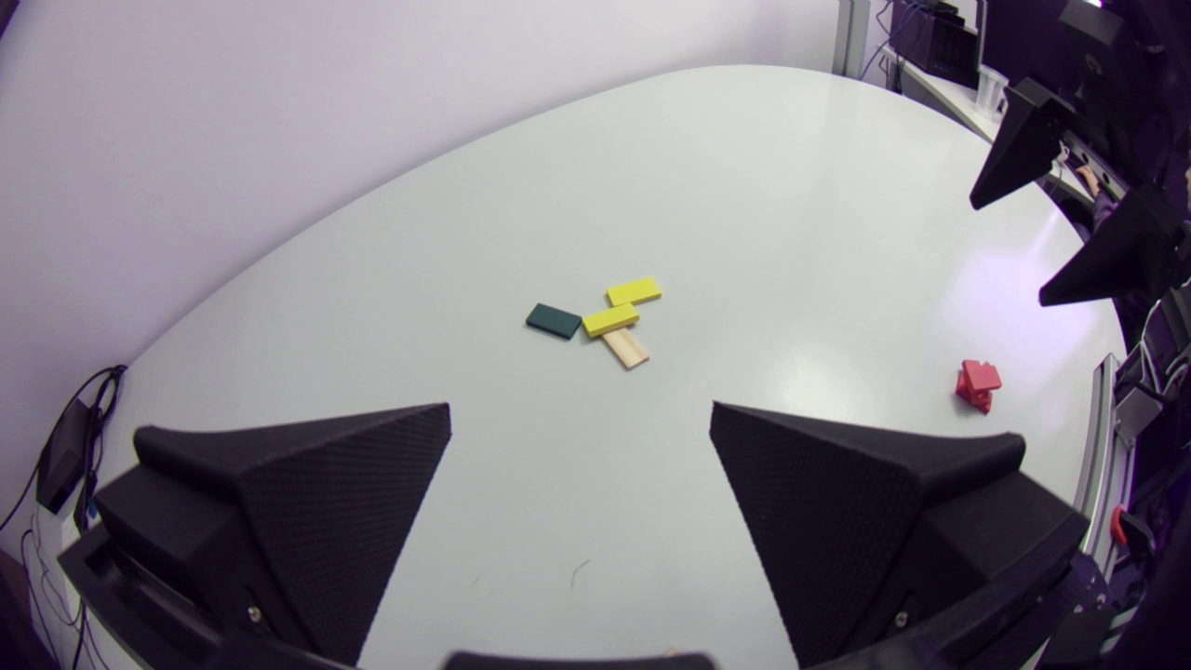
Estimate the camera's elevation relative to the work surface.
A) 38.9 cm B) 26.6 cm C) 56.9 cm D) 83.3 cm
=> B
